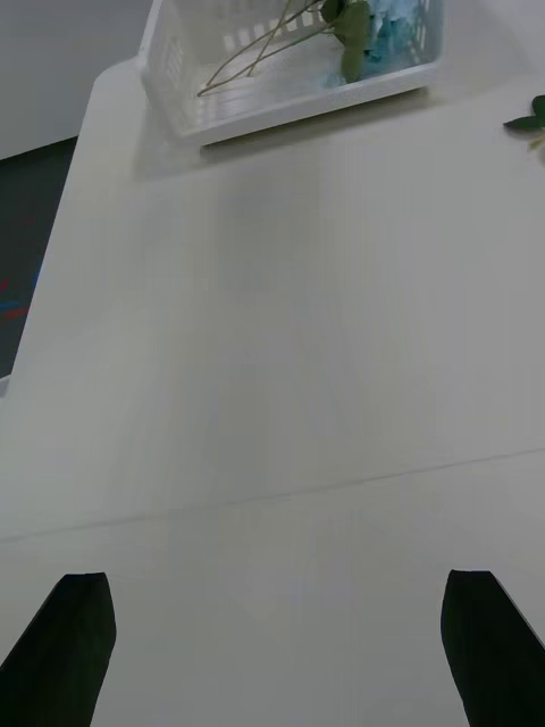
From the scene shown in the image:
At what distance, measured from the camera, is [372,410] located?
34.3 cm

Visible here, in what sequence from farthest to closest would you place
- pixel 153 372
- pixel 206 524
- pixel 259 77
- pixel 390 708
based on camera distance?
pixel 259 77
pixel 153 372
pixel 206 524
pixel 390 708

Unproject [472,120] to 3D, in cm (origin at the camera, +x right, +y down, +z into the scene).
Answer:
(23.2, -27.5, 49.7)

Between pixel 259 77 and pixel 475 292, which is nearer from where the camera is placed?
pixel 475 292

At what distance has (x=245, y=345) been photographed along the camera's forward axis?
1.340ft

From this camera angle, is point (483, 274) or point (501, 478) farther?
point (483, 274)

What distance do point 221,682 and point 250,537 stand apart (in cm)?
8.6

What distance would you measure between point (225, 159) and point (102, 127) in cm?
28.8

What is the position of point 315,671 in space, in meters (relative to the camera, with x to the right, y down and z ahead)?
(0.029, 0.183, 0.263)

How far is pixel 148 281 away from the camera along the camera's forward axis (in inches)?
19.38

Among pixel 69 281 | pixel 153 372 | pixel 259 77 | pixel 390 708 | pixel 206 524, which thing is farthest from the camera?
pixel 259 77

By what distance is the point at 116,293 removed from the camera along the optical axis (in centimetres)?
49.6

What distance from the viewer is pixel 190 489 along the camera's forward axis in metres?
0.347

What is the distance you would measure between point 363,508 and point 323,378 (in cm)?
10.9

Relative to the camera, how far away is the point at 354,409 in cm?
34.7

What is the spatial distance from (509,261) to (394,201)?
13.5cm

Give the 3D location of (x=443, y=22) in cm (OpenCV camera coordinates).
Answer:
(19.5, -37.8, 48.7)

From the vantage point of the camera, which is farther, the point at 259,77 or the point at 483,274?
the point at 259,77

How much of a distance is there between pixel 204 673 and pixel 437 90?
64.6 cm

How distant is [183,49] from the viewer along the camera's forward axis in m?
0.662

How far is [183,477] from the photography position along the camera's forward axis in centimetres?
35.4

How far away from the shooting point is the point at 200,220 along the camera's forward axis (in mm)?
527
